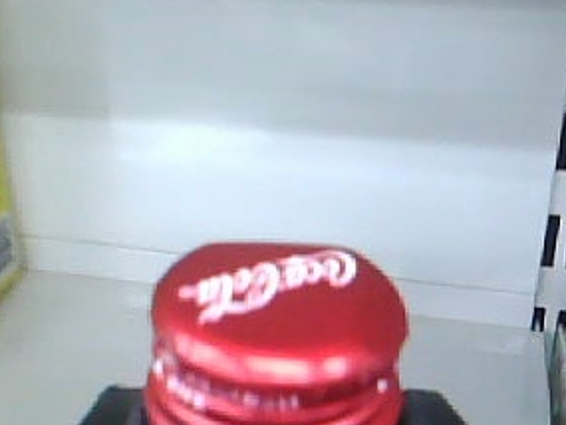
From where the picture was taken, the spot at (x=165, y=165) is about nineteen inches away.
Measured from the camera, the closer of the spot at (x=167, y=374) and the spot at (x=302, y=235) is the spot at (x=167, y=374).
Taking depth into account, the spot at (x=165, y=165) and the spot at (x=134, y=300) are three inches apart.
For the spot at (x=392, y=296) versus the spot at (x=553, y=342), the deeper object is the spot at (x=553, y=342).
The distance between the lens and the spot at (x=193, y=185) is nineteen inches.
The spot at (x=134, y=300) appears at a camera distance of twenty inches.
The spot at (x=302, y=235) and the spot at (x=553, y=342) sit about five inches from each other.
